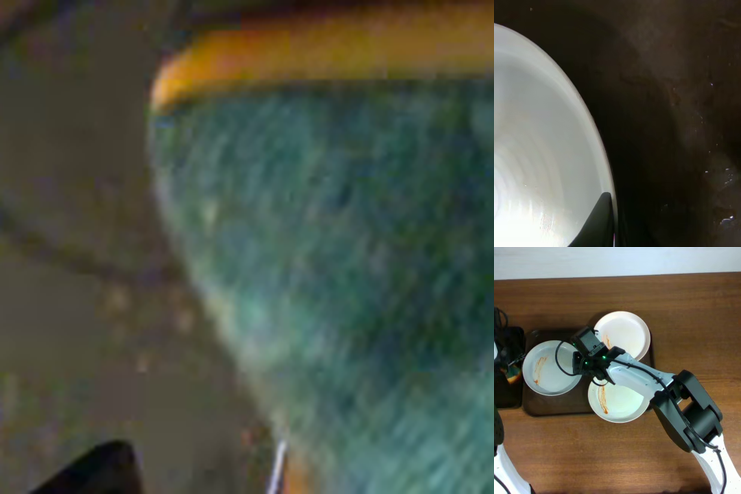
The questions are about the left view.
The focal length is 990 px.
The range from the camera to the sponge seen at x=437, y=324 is 0.09 m.
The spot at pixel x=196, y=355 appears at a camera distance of 0.13 m.
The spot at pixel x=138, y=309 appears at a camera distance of 0.13 m.
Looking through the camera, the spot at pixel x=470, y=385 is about 0.09 m away.
